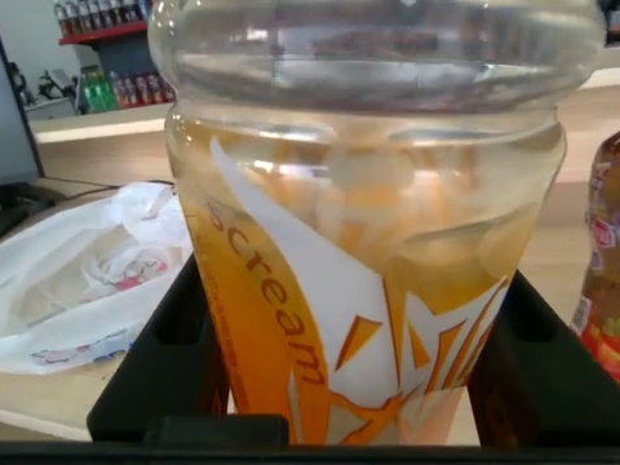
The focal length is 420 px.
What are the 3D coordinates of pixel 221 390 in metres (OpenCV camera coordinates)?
(-0.017, 0.031, 0.083)

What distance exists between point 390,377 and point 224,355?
3.2 centimetres

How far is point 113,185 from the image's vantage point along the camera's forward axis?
0.909m

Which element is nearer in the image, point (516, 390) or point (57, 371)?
point (516, 390)

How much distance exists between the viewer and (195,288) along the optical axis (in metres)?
0.095

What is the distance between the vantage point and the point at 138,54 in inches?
91.64

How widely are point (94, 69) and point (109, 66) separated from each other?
6.35 inches

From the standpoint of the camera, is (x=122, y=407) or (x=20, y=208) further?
(x=20, y=208)

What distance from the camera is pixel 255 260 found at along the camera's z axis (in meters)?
0.068

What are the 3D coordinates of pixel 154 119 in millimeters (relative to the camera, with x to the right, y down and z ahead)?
(-253, -184, 689)

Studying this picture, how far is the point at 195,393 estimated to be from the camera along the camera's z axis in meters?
0.070

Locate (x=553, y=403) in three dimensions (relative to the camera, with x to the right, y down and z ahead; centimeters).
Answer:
(3.8, 2.6, 6.5)

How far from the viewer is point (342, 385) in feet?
0.247

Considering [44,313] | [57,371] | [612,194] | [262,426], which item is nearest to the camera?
[262,426]

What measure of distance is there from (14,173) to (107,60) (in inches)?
75.89

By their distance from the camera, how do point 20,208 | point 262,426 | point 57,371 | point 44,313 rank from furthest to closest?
1. point 20,208
2. point 44,313
3. point 57,371
4. point 262,426

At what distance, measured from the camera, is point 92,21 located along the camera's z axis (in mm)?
2095

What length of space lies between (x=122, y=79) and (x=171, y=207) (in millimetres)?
2127

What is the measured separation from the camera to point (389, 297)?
0.068m

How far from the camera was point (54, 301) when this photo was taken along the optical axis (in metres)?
0.563

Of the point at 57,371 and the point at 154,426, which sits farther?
the point at 57,371

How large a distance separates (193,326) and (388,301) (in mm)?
43

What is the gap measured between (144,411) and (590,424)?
0.221 feet
